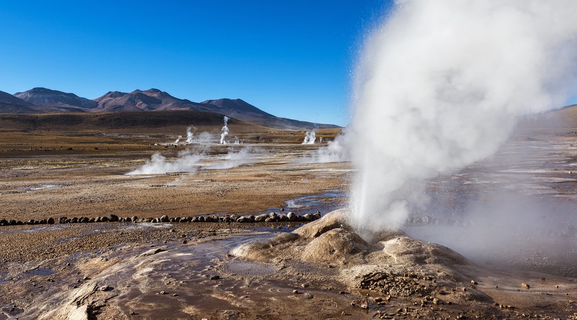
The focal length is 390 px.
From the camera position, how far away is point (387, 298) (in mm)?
7288

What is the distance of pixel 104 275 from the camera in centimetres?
862

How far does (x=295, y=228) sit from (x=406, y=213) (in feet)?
12.7

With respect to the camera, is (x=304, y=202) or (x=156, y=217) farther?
(x=304, y=202)

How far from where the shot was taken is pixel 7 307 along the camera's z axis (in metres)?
7.49

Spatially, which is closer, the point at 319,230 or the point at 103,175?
the point at 319,230

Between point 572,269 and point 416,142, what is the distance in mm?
4703

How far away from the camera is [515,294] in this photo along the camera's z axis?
7.64m

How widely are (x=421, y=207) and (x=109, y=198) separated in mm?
15745

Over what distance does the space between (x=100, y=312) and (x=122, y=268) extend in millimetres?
2505

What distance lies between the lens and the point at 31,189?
24.4 m

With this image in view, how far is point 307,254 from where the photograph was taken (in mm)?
9516

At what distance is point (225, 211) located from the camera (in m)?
17.2

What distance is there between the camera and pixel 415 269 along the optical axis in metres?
8.36

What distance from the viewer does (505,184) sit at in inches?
935

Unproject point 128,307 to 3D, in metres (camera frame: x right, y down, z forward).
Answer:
(-2.73, 2.52, 6.68)

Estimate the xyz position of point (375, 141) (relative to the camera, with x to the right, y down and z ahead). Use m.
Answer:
(2.72, -0.59, 12.51)

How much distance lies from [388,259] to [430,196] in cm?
1249

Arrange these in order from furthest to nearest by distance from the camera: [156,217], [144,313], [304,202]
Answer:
[304,202], [156,217], [144,313]

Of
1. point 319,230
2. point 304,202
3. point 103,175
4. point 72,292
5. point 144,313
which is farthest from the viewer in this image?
point 103,175

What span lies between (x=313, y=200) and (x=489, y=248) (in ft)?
33.3

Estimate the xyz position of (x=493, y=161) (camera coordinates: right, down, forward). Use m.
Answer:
(19.33, 0.16, 38.10)

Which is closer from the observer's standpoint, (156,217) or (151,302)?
(151,302)
